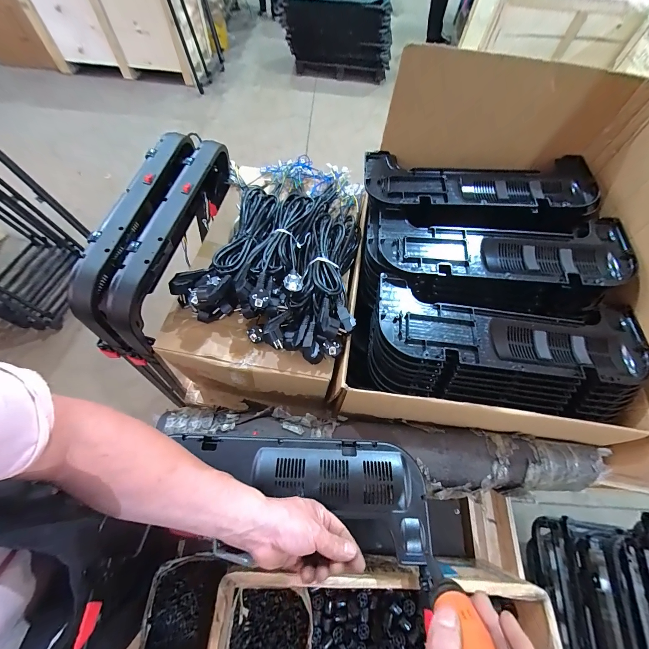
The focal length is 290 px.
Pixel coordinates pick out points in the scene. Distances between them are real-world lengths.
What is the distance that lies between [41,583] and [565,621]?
1.655 meters

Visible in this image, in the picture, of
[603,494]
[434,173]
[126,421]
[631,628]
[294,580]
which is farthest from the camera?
[603,494]

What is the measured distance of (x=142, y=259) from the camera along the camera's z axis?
1.602 feet

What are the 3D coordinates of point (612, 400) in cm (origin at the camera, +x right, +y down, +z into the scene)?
(50.6, 13.4, 51.6)

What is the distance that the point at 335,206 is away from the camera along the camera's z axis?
2.377 feet

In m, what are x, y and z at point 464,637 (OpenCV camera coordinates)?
(0.118, 0.263, 0.247)

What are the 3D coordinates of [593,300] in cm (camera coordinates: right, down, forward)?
(53.9, -4.8, 59.0)

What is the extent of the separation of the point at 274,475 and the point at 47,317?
5.515ft

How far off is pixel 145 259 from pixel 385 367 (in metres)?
0.452

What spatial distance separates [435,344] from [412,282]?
0.469 feet

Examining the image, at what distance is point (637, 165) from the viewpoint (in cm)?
57.7

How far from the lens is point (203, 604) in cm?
57.1

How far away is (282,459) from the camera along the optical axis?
0.478m

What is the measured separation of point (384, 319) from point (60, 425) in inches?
18.17

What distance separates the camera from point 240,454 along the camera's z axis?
0.487m

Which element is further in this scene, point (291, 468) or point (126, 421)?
point (291, 468)

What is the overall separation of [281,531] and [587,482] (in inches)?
22.69

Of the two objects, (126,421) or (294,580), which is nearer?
(126,421)

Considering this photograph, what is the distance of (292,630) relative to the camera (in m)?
0.524

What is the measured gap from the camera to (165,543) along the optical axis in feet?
1.921

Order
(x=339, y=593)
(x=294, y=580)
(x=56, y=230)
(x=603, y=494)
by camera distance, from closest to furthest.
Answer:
(x=294, y=580), (x=339, y=593), (x=603, y=494), (x=56, y=230)

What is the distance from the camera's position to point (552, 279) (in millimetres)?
542

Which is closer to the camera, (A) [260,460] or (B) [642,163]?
(A) [260,460]
